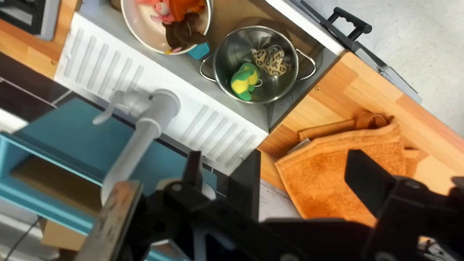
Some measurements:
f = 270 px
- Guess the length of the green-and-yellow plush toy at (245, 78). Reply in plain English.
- That's around 5.9 cm.
